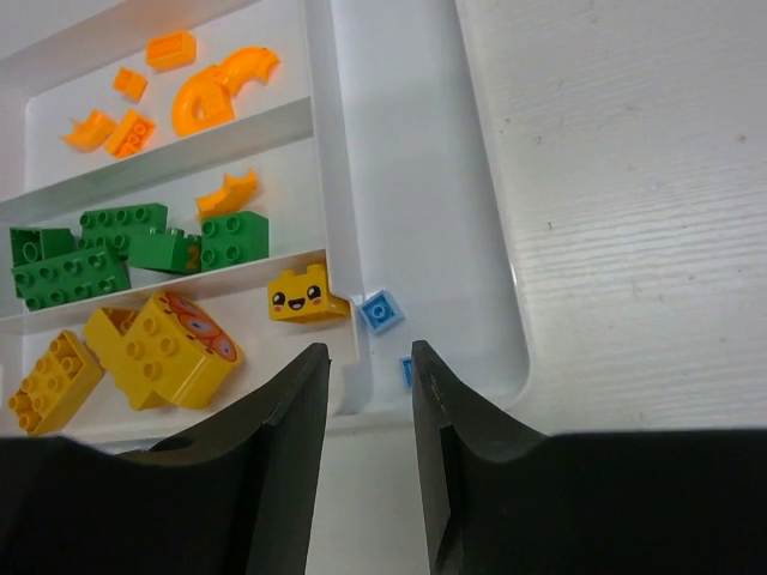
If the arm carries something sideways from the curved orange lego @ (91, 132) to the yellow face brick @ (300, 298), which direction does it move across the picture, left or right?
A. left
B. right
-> B
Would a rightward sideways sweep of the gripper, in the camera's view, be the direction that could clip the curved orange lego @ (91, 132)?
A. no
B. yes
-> A
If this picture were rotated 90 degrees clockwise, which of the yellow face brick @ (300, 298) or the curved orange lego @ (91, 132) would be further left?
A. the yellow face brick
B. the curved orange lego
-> A
